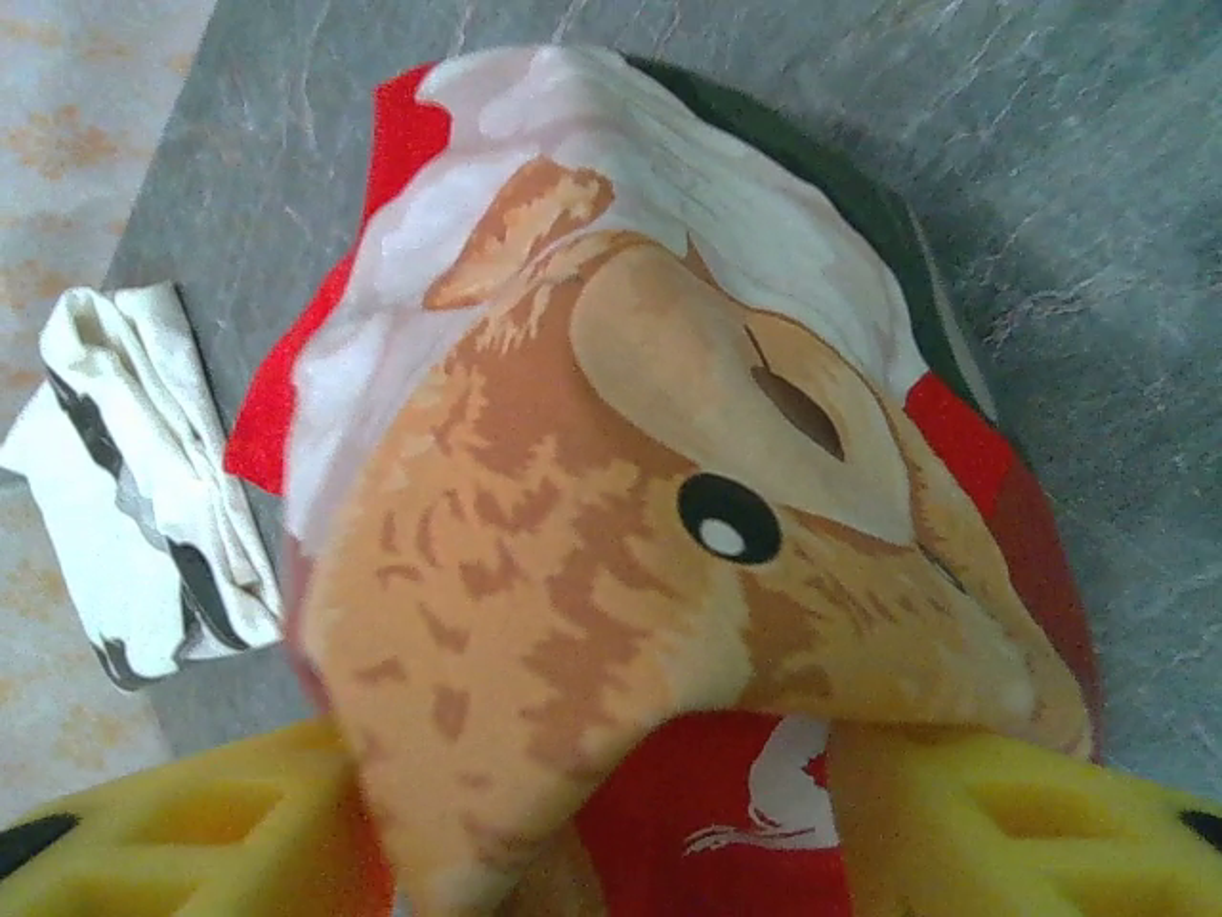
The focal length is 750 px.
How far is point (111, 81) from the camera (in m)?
0.365
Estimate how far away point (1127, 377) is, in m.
0.150
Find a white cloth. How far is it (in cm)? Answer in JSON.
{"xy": [117, 444], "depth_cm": 44.8}
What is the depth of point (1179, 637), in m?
0.154
